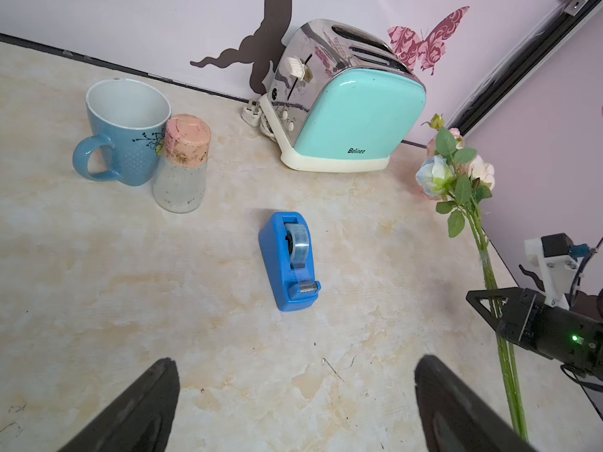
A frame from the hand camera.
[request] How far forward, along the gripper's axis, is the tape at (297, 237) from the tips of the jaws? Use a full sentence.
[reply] The tape at (297, 237) lies ahead of the gripper tips, along the gripper axis, by 25.0 centimetres.
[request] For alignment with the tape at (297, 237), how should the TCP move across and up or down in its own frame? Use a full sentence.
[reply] Aligning the claw with the tape at (297, 237) in gripper coordinates takes 0.5 centimetres right and 10.2 centimetres down.
